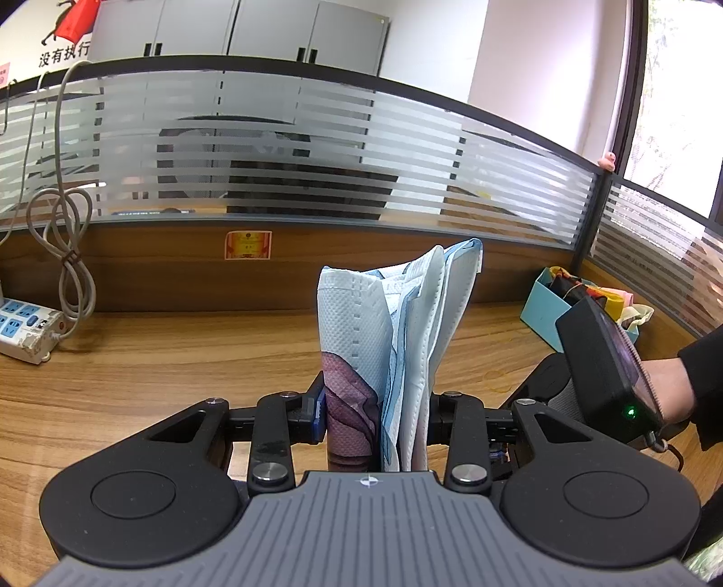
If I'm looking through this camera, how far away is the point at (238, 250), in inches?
16.7 inches

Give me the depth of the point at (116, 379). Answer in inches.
11.7 inches

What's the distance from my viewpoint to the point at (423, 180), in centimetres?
48.1 centimetres

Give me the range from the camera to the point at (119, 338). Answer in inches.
13.9 inches

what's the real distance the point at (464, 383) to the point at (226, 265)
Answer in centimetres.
35.5 centimetres

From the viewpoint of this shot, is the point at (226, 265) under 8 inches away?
no

